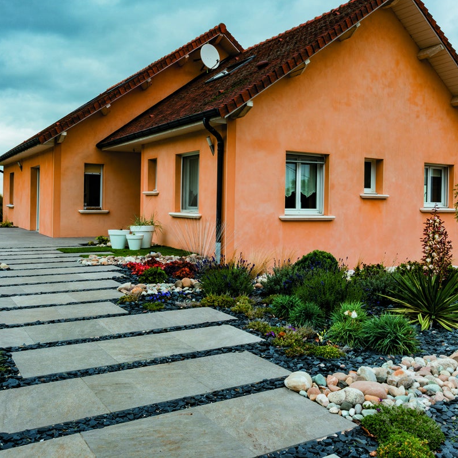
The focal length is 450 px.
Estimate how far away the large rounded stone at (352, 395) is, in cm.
306.1
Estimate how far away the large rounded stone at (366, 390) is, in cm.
319.3
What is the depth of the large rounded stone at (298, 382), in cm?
330.1
